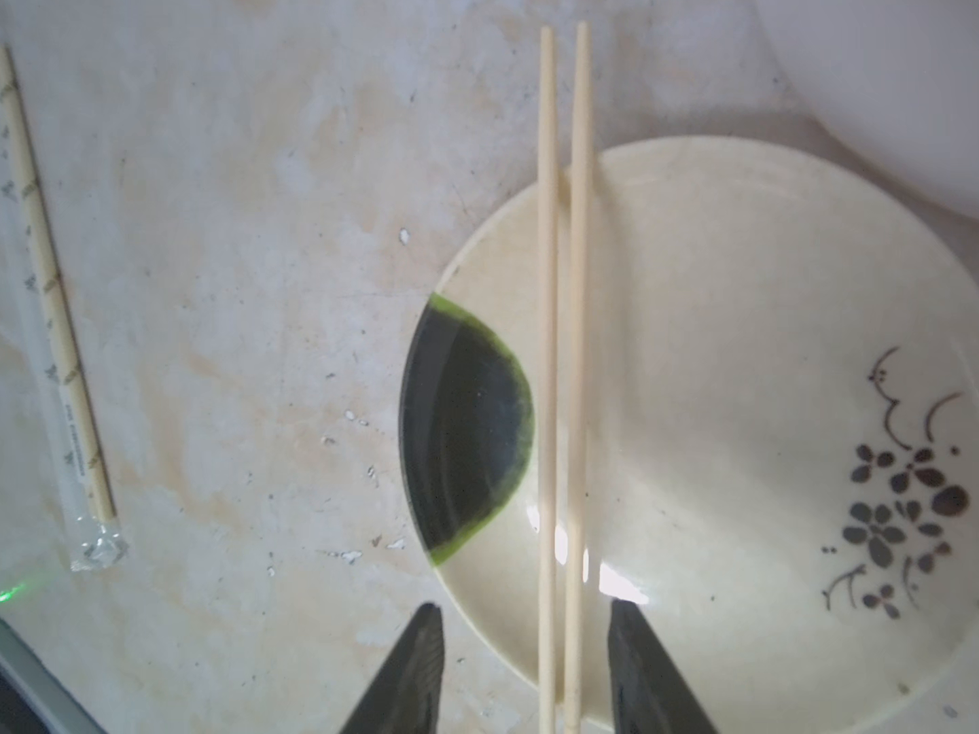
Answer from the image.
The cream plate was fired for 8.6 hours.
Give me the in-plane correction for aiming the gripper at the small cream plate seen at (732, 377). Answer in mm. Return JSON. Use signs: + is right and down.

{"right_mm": 53, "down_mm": -28}

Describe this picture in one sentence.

A pair of light wooden chopsticks lies across a cream plate with a dark green patch and a brown flower design, on a worn, pale surface.

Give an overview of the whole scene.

A cream plate with a dark green patch and brown flowers sits on a pale, stained surface, with two light wooden sticks laid across it. To the left is another light stick in a clear wrapper, and part of a smooth white object shows at the top right. Two dark gripper fingers reach in from the bottom edge.

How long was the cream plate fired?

8.6 hours

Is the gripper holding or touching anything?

No, its two dark fingers look open and don't appear to be holding anything.

